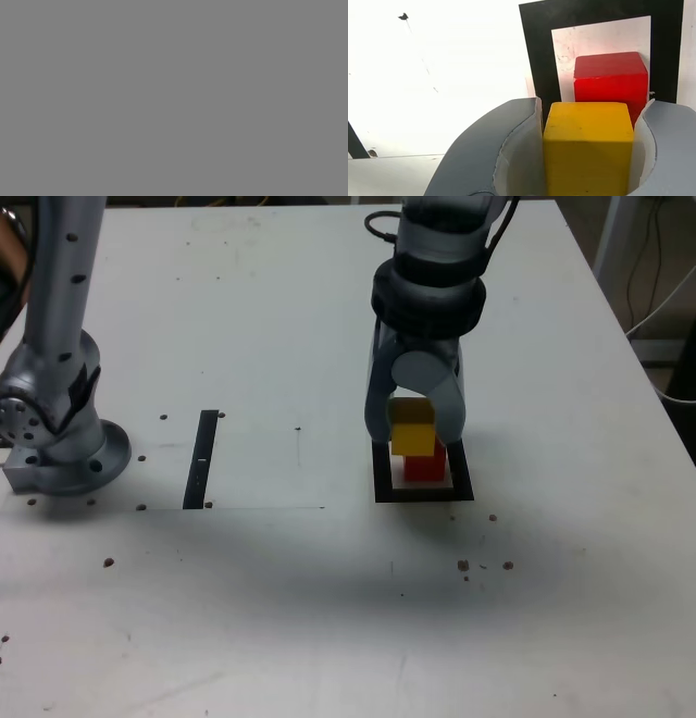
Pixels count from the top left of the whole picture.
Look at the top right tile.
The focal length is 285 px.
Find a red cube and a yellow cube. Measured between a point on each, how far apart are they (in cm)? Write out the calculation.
Red cube: pixel (611, 81), depth ≈ 15.4 cm
Yellow cube: pixel (588, 151), depth ≈ 12.3 cm
Difference across the image ≈ 3.9 cm
Depth difference = 15.4 − 12.3 = 3.1 cm
Straight-line distance = √(difference across the image² + depth difference²) = √(3.9² + 3.1²) = 5.0 cm
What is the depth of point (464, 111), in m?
0.224
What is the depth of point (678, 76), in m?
0.187
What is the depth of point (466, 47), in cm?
19.7
